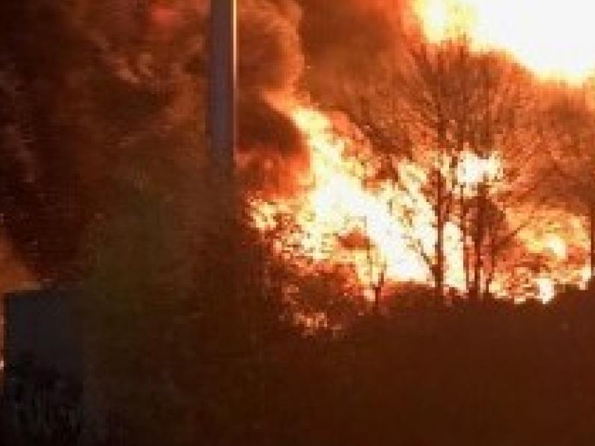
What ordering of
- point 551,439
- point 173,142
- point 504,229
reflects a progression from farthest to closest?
point 173,142, point 504,229, point 551,439

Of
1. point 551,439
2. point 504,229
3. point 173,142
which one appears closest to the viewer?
point 551,439

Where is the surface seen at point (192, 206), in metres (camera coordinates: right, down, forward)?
(-2.23, -0.34, 32.65)

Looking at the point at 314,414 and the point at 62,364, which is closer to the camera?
the point at 314,414

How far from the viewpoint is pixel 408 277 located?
3955 cm

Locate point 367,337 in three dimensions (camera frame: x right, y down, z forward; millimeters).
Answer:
(1580, 2585, 33827)

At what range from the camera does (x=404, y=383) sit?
33.2m

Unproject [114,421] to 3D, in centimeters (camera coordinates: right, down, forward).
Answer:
(-415, 455, 3495)

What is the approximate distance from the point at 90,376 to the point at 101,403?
89 cm

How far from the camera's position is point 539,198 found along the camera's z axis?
4241 cm

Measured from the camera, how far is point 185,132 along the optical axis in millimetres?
55515

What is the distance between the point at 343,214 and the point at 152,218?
7.40 metres

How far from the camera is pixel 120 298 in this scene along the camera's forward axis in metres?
32.9

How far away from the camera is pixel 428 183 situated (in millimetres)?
40803

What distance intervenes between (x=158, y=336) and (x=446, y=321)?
683cm

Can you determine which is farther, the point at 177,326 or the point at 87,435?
the point at 87,435

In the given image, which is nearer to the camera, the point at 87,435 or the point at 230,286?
the point at 230,286

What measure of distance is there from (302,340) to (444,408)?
3.47 metres

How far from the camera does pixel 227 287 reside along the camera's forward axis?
104 feet

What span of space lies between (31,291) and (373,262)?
1560 cm

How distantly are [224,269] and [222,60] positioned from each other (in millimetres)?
13988

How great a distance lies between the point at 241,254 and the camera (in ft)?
104

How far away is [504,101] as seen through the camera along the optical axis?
4152 centimetres
